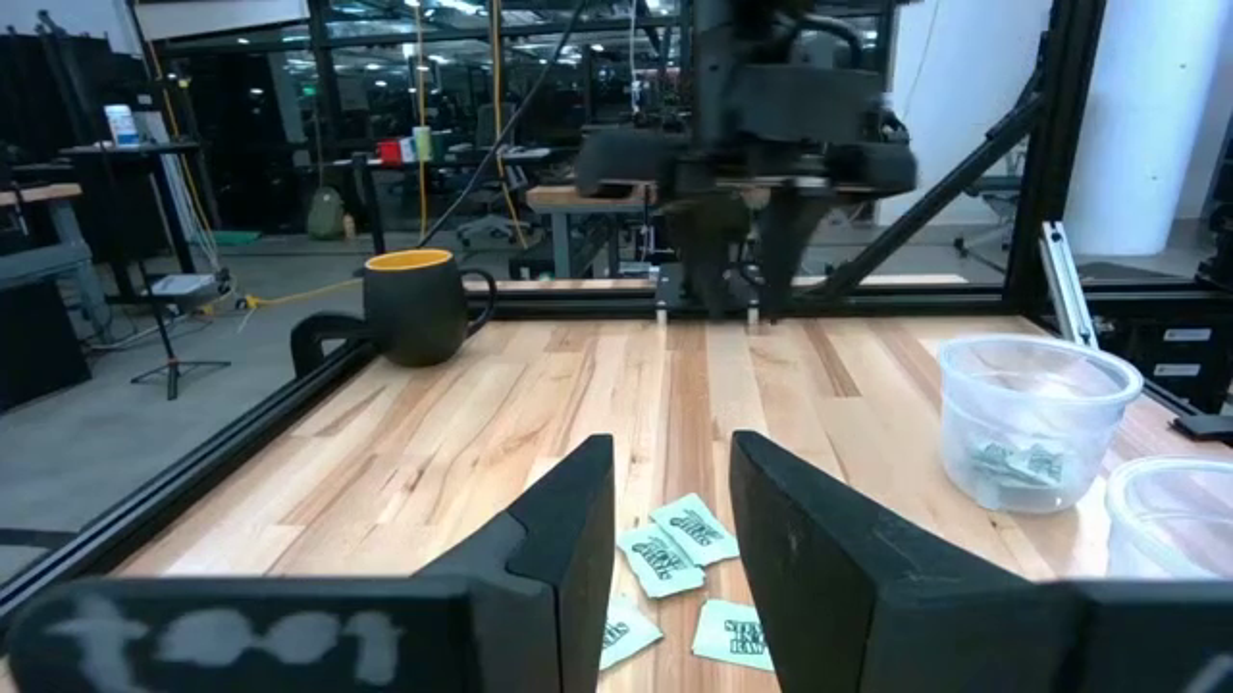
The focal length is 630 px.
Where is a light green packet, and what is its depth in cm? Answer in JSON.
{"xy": [665, 570], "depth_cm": 34.5}
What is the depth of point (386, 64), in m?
4.033
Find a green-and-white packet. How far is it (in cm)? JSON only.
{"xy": [686, 520], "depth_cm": 38.6}
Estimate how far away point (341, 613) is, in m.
0.035
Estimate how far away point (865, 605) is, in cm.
6.1
